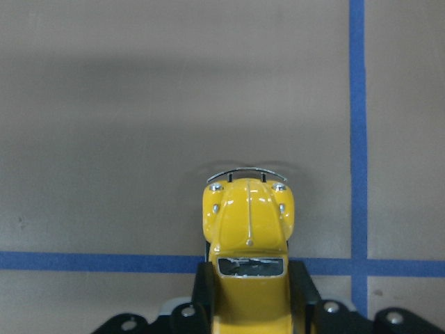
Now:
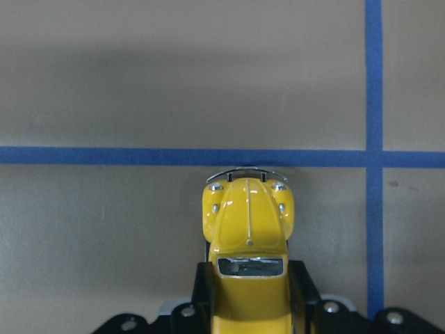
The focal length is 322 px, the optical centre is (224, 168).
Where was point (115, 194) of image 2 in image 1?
[97, 300]
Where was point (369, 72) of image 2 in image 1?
[354, 179]
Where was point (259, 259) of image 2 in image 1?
moved
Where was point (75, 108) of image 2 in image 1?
[61, 210]
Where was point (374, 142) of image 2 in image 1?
[359, 249]
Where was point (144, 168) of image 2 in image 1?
[128, 274]
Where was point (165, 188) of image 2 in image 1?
[149, 295]
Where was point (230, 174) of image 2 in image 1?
moved
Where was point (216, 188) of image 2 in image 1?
moved
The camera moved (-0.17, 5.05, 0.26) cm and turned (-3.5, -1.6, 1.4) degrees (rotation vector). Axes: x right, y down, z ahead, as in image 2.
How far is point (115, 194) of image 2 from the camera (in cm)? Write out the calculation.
In image 1: (97, 300)
Lens distortion: small
Without the rotation = (97, 300) rotated by (3.5, 1.6, -1.4) degrees = (113, 279)
Shift in y = 279 - 194 = 85 px
Pixels from centre = 279 - 168 = 111 px
Depth = (focal length * move down - pixels from centre * move ahead) / shift = (322 * 5.05 - 111 * 0.26) / 85 = (1626.1 - 28.86) / 85 = 1597.24 / 85 = 18.8 cm
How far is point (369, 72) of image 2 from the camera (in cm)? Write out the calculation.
In image 1: (354, 179)
Lens distortion: small
Without the rotation = (354, 179) rotated by (3.5, 1.6, -1.4) degrees = (365, 156)
Shift in y = 156 - 72 = 84 px
Pixels from centre = 156 - 168 = -12 px
Depth = (focal length * move down - pixels from centre * move ahead) / shift = (322 * 5.05 - (-12) * 0.26) / 84 = (1626.1 - (-3.12)) / 84 = 1629.22 / 84 = 19.4 cm
